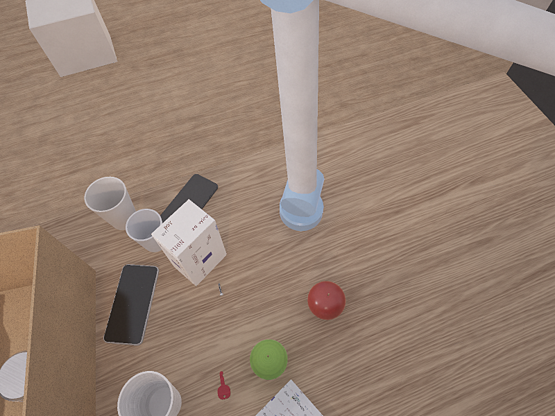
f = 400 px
Which has the larger distance to the camera, the phone located at (132, 305) or the box located at (191, 242)? Tell me briefly.
The phone is further away.

From this vantage point, how far off is the cup located at (144, 228) in inches? Tell me briefly.
I'd say 33.8 in.

In terms of distance to the camera, which is greater: the key located at (223, 388) or the spot at pixel (342, 113)? Tell me briefly.
The spot at pixel (342, 113) sits farther back.

What distance separates the spot at pixel (413, 41) from the camera in inches? Tell me briefly.
93.4 in or so.

Find the distance between the spot at pixel (168, 172) and the camera. (Unit: inches) Tell me briefly.
Somewhere near 76.9 in.

Looking at this photo, is the spot at pixel (313, 152) or the spot at pixel (304, 221) farther from where the picture was taken? Tell me briefly.
That's the spot at pixel (304, 221).

